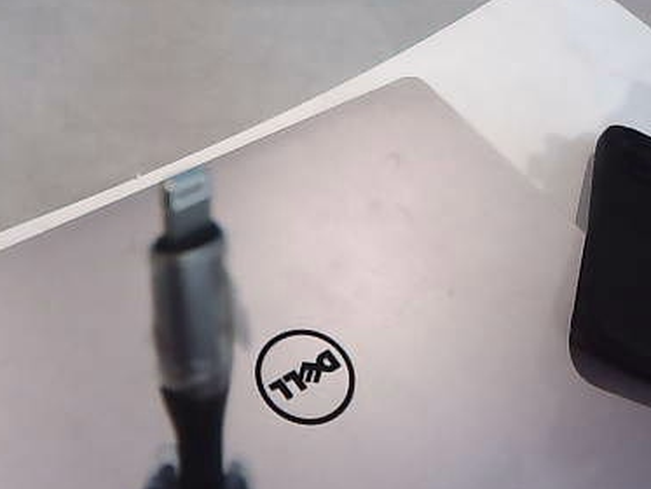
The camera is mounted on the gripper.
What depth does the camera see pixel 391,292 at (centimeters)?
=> roughly 35.2 cm
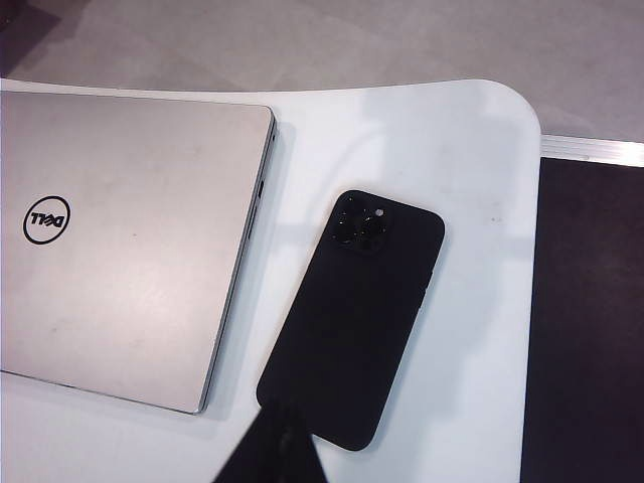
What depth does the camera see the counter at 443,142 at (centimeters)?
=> roughly 33.9 cm
